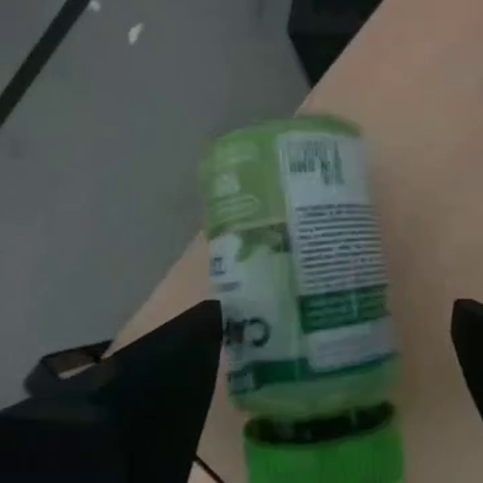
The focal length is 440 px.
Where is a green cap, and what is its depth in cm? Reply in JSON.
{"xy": [344, 448], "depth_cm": 9.8}
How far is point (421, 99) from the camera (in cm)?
14.4
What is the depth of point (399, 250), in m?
0.143
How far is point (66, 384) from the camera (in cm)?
6.3
